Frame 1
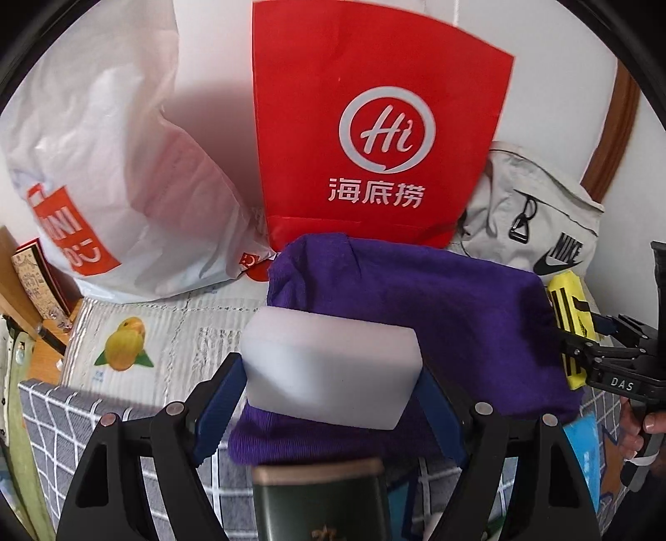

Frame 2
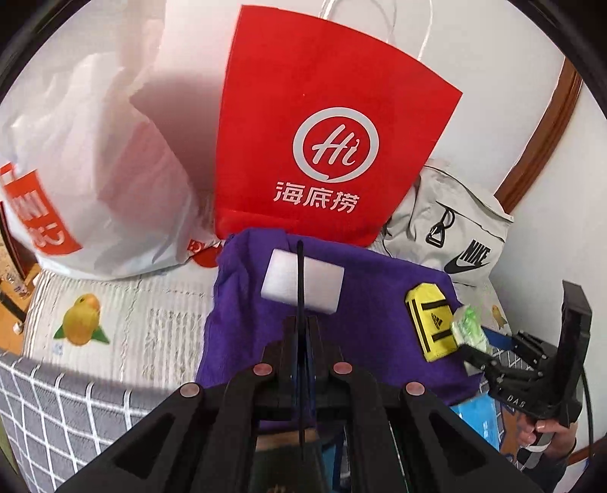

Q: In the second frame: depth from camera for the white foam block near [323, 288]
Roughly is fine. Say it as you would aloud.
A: Twenty-four centimetres
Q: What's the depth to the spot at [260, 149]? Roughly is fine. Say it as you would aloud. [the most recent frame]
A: Twenty centimetres
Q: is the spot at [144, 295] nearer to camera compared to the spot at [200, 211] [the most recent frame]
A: Yep
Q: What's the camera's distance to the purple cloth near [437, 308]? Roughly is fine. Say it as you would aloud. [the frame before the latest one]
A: Twenty-six centimetres
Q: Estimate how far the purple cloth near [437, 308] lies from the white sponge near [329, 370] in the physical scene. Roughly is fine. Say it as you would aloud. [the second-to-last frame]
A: Twenty centimetres
